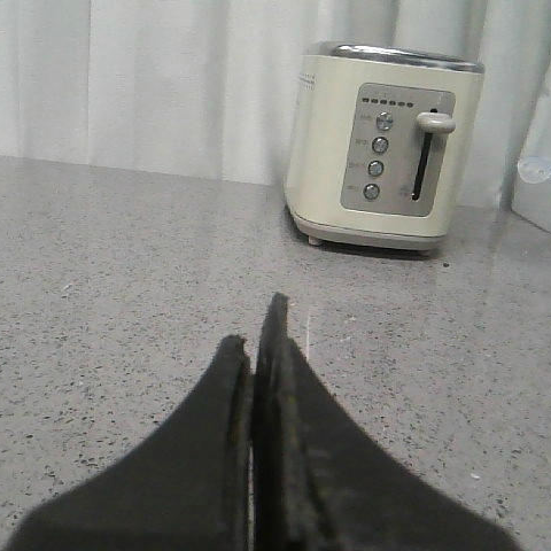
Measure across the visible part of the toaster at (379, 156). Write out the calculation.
Actual size ≈ 16.6 cm
Opposite edges: (367, 244), (394, 50)
Apparent size = √((394 − 367)² + (244 − 50)²) = 196 px
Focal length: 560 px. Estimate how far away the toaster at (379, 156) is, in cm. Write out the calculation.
Depth = focal length × actual size ÷ apparent size = 560 × 16.6 ÷ 196 = 47.4 cm
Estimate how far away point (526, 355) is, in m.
0.367
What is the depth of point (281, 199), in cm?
70.7
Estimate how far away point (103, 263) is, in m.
0.438
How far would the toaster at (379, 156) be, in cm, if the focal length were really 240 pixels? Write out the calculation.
Depth = focal length × actual size ÷ apparent size = 240 × 16.6 ÷ 196 = 20.3 cm
